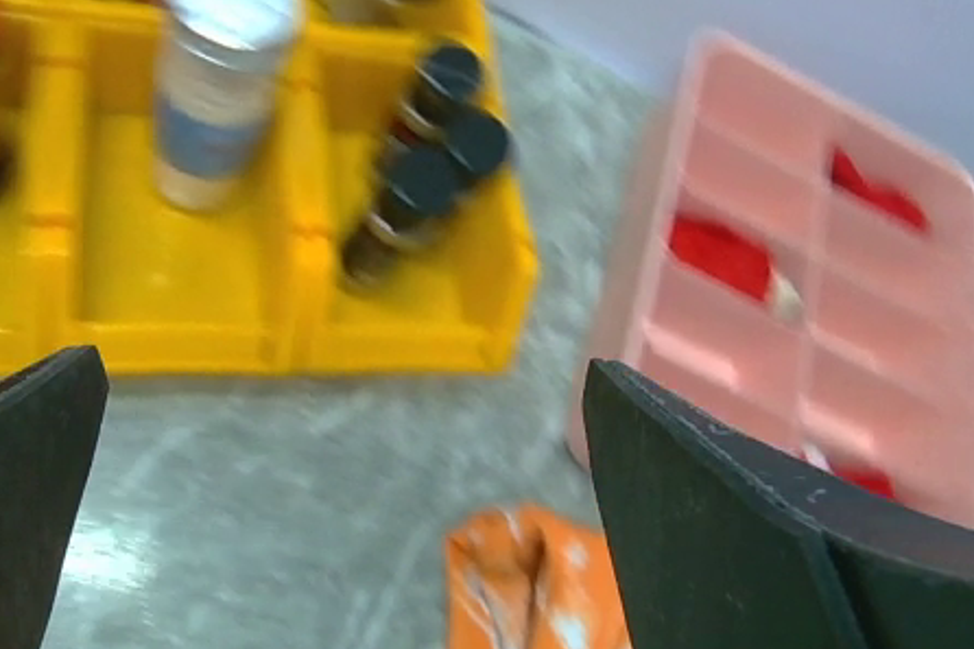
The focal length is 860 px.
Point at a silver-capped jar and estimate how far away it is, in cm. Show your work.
Pixel: (232, 3)
Opposite edges: (158, 72), (275, 83)
Apparent size = √((275 - 158)² + (83 - 72)²) = 118 px
Physical size ≈ 5.5 cm
Depth = focal length · physical size / apparent size = 860 · 5.5 / 118 = 40.1 cm
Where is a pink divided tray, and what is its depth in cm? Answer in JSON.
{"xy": [876, 376], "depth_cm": 51.9}
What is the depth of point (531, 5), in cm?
63.7
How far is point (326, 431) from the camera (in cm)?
46.4
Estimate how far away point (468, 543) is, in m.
0.442
